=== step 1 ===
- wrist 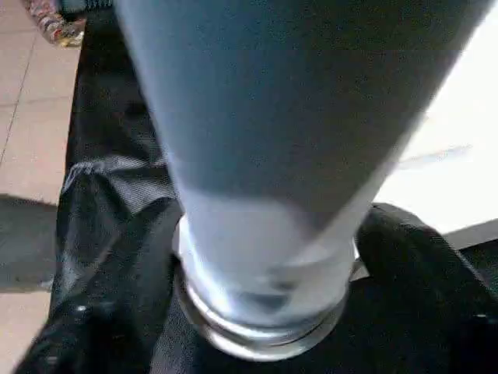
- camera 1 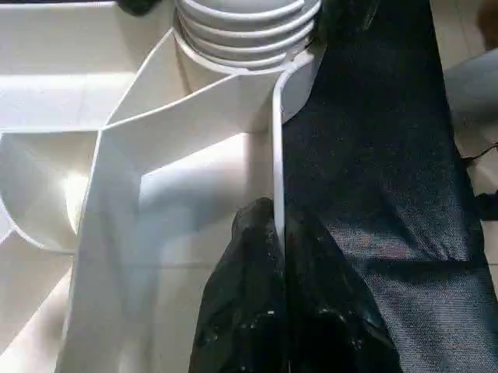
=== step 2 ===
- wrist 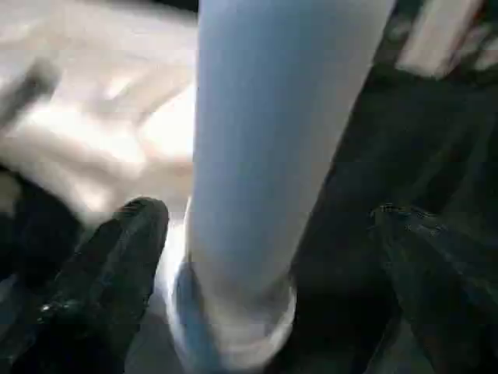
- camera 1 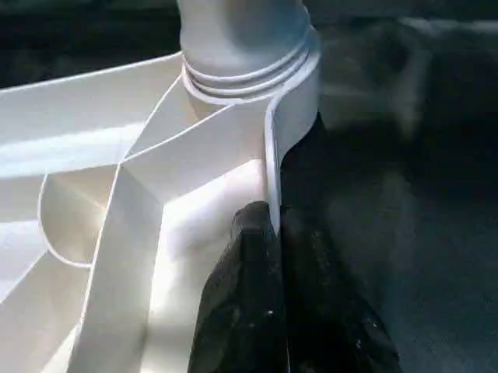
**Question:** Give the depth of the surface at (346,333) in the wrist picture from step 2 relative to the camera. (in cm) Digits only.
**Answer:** 17.1

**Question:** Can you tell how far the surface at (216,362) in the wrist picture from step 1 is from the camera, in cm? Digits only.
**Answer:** 12.7

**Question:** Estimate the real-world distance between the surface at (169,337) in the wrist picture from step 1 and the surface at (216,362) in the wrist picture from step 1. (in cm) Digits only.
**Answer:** 2.3

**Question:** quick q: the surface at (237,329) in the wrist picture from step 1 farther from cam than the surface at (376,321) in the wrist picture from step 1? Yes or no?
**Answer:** no

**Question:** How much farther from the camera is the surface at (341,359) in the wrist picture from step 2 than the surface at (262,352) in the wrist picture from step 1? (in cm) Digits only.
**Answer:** 6.4

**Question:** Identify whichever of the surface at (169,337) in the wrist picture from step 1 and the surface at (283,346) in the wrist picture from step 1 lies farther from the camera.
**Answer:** surface at (169,337) in the wrist picture from step 1

